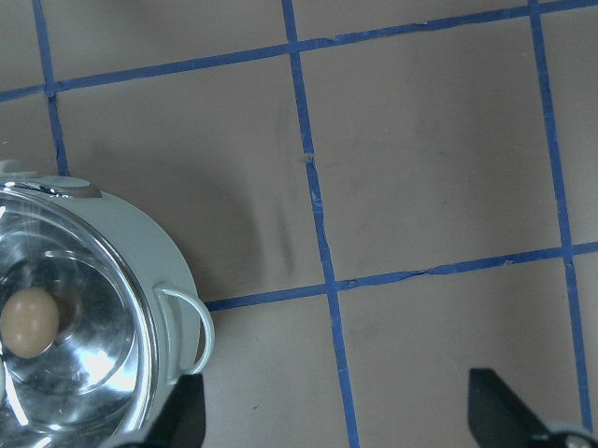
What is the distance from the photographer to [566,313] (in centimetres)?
42.5

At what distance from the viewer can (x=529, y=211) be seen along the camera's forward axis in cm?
42.1

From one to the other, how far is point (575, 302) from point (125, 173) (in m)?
0.46

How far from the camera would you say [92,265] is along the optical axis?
383mm

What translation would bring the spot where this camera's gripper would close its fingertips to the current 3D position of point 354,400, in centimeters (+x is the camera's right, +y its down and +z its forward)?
(3.9, 12.0, 27.2)

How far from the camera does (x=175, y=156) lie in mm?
423

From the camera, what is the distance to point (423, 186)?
422 millimetres

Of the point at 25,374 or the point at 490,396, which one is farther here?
the point at 25,374

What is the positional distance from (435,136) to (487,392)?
32.7cm

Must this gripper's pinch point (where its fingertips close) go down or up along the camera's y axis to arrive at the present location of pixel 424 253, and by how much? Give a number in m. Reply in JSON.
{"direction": "up", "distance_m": 0.028}

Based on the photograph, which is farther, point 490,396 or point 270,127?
point 270,127

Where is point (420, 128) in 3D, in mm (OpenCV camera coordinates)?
(112, -90, 419)

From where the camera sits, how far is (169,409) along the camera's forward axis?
4.73 inches

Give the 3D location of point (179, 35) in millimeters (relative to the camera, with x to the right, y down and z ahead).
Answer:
(-121, -181, 419)

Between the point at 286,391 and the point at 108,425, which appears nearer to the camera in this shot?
the point at 108,425

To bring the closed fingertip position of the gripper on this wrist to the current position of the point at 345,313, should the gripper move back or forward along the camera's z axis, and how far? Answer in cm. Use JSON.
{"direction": "forward", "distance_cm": 26.8}

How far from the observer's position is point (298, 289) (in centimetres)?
42.7

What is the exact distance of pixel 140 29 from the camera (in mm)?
419

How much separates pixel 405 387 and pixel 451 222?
0.560 feet

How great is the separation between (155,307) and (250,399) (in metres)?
0.18

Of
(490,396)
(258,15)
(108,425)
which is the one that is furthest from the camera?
(258,15)

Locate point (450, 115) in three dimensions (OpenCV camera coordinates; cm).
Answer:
(14.2, -10.3, 41.8)

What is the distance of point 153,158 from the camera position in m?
0.42

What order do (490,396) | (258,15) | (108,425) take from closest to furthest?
(490,396)
(108,425)
(258,15)

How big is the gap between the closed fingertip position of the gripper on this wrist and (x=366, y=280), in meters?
0.27

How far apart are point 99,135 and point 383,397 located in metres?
0.38

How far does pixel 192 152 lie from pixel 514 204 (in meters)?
0.32
